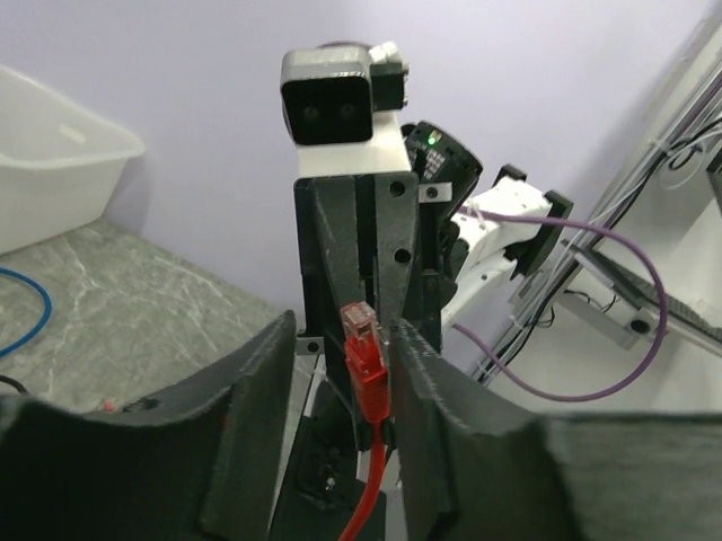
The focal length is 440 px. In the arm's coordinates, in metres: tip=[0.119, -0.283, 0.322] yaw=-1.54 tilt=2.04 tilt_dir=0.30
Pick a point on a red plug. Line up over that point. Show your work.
Red plug: pixel (363, 352)
Spot straight below the gripper: (341, 325)
Gap right in the picture ≈ 0.008 m
Gap up in the picture ≈ -0.012 m
Picture right, in the arm's axes = (cos(yaw), sin(yaw)) = (cos(-1.54), sin(-1.54)) = (0.031, -1.000)
Picture up, in the arm's axes = (-sin(yaw), cos(yaw)) = (1.000, 0.031)
Move = gap right × picture right + gap up × picture up = 0.008 × (0.031, -1.000) + (-0.012) × (1.000, 0.031) = (-0.012, -0.008) m
Goal = tip + move = (0.119, -0.283) + (-0.012, -0.008) = (0.107, -0.291) m
Distance to move = √((-0.012)² + (-0.008)²) = 0.014 m
Lined up already (within 0.02 m)? 0.014 < 0.02, so yes
